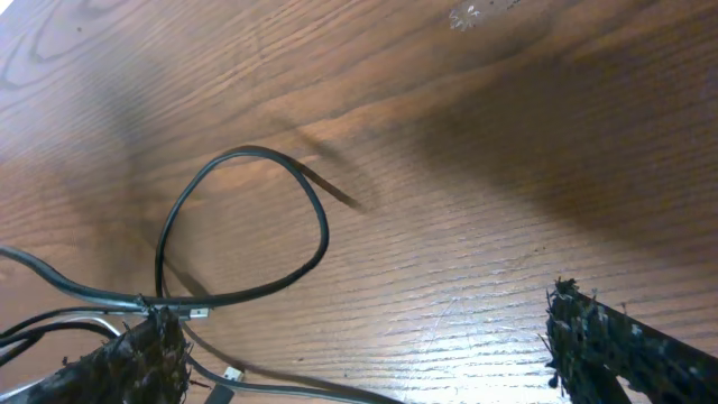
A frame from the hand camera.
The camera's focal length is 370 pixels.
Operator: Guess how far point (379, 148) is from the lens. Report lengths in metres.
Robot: 0.207 m.
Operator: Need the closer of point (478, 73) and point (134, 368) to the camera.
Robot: Point (134, 368).
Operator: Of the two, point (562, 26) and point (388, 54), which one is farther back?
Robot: Point (388, 54).
